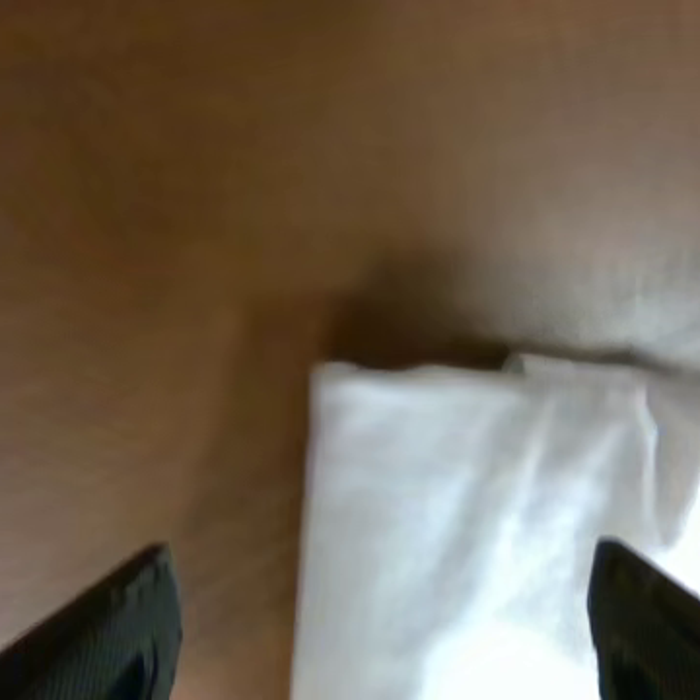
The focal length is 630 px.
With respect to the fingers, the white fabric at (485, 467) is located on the right.
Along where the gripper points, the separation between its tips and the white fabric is 104 mm.
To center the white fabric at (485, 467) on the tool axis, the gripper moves 33 mm to the right and 57 mm down.
